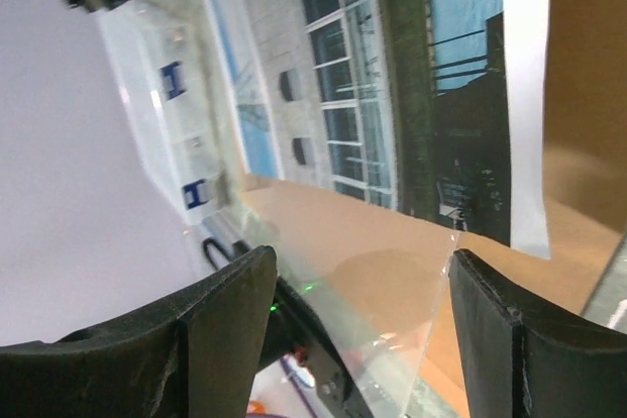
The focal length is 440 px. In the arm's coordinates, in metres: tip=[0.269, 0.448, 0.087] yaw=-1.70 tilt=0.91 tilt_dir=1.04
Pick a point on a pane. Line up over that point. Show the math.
Pane: at (328, 36)
Spot straight below the gripper: (491, 189)
Gap right in the image ≈ -0.083 m
Gap up in the image ≈ 0.053 m
Image right, in the arm's axes = (cos(yaw), sin(yaw)) = (cos(-1.70), sin(-1.70)) = (-0.129, -0.992)
Image up, in the arm's axes = (-sin(yaw), cos(yaw)) = (0.992, -0.129)
Move = gap right × image right + gap up × image up = -0.083 × (-0.129, -0.992) + 0.053 × (0.992, -0.129) = (0.063, 0.075) m
Target = tip + move = (0.269, 0.448) + (0.063, 0.075) = (0.332, 0.523) m
Distance to move = √(0.063² + 0.075²) = 0.098 m
Lined up before the move (within 0.02 m)? 0.098 ≥ 0.02, so no
